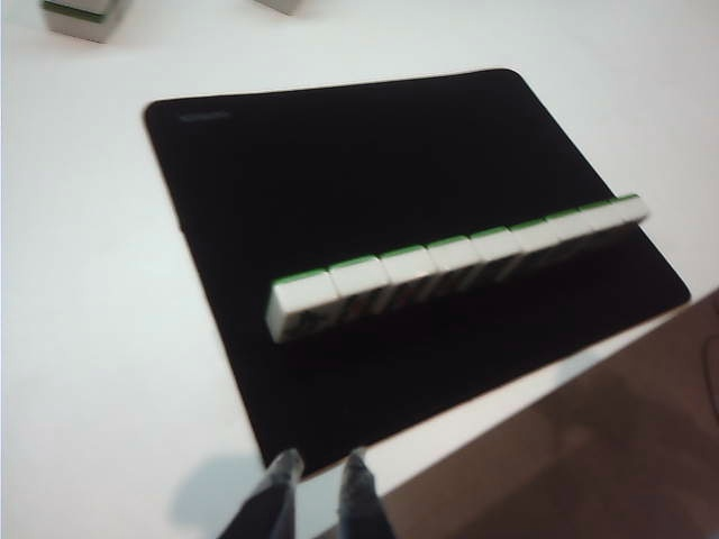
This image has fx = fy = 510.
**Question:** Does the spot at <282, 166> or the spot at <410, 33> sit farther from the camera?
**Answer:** The spot at <410, 33>.

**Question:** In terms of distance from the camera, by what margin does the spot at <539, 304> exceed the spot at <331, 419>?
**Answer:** 84 mm.

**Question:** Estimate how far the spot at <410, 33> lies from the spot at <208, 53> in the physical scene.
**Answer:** 209 mm.

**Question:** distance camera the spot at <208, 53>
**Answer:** 427 mm.

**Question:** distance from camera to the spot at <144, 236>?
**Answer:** 320 mm.

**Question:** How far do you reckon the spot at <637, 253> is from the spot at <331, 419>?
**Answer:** 301 mm.

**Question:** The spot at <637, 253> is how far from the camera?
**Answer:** 430 mm.

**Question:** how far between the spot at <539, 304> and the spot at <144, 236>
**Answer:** 274 mm.

